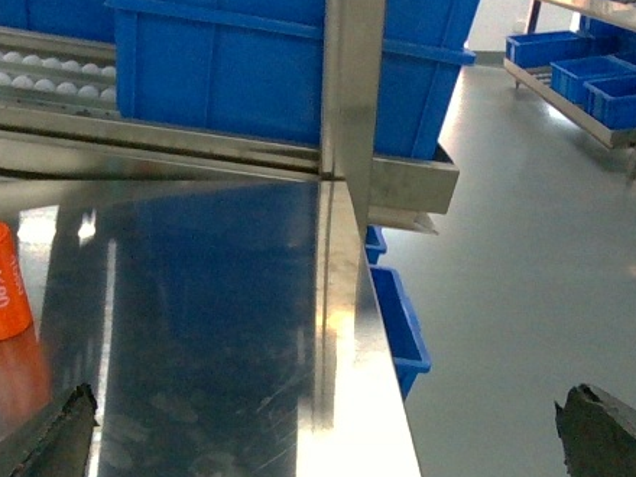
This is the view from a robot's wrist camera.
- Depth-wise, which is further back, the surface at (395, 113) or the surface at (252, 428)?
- The surface at (395, 113).
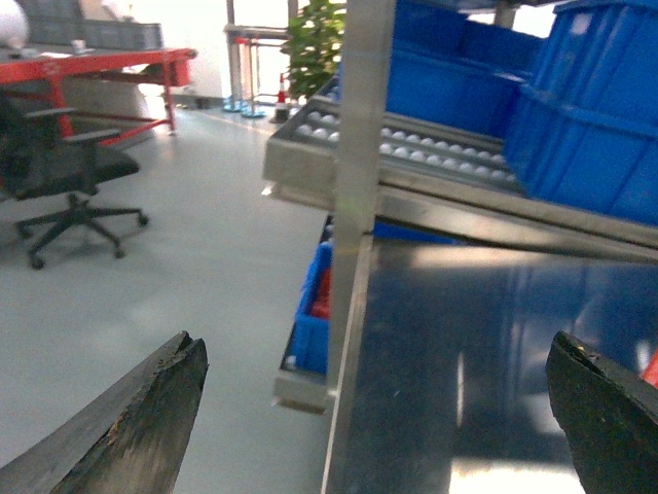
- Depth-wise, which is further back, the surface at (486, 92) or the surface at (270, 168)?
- The surface at (486, 92).
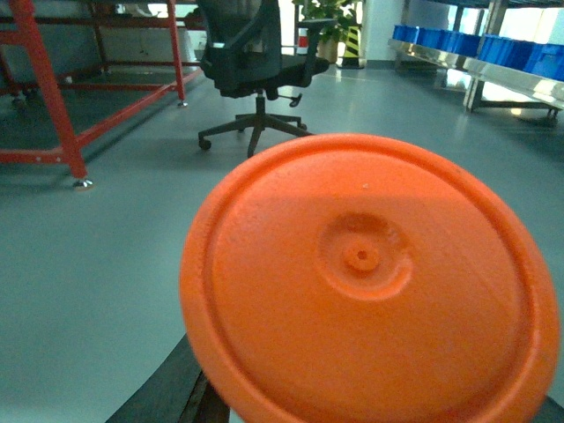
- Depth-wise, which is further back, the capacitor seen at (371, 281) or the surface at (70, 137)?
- The surface at (70, 137).
